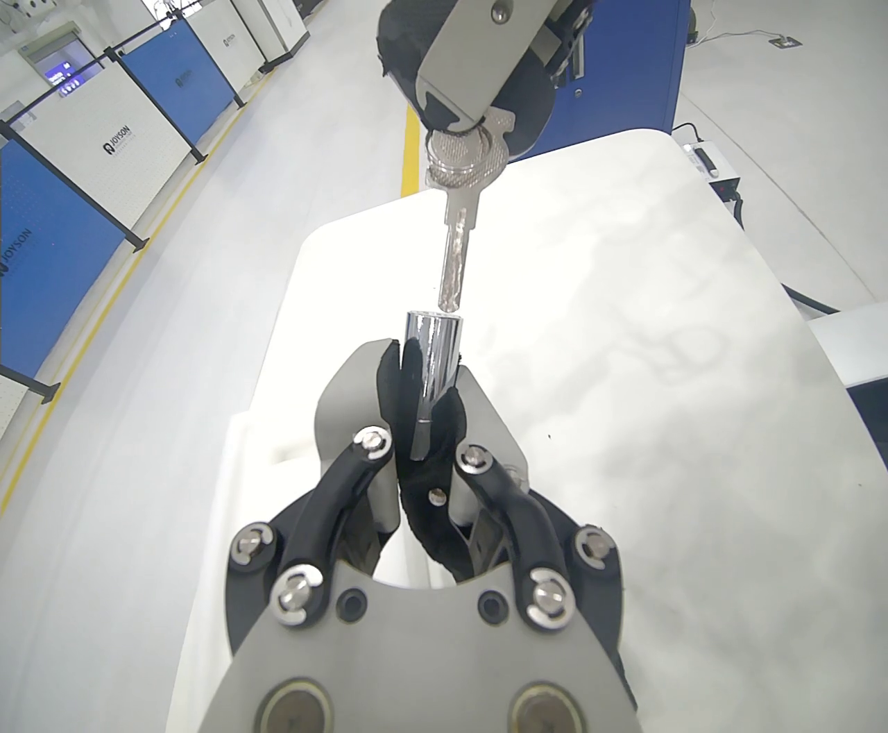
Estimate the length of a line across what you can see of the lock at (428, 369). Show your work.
Physical span ≈ 4.8 cm
Edges: (418, 458), (436, 312)
Span in the image = sqrt((436 - 418)^2 + (458 - 312)^2) = 147 px
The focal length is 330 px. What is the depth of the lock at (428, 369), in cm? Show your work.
Depth = focal length * physical span / span in the image = 330 * 4.8 / 147 = 10.8 cm
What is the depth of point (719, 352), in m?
0.278
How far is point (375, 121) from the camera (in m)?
2.349
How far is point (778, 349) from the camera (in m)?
0.262
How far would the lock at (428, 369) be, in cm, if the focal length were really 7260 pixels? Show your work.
Depth = focal length * physical span / span in the image = 7260 * 4.8 / 147 = 237.1 cm
